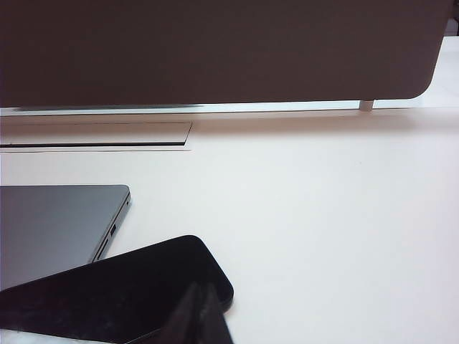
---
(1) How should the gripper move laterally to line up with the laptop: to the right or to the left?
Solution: Left
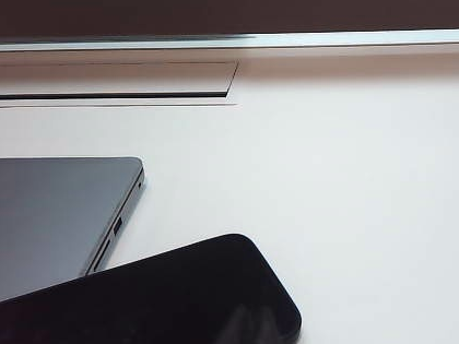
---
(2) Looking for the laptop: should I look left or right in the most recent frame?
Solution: Left
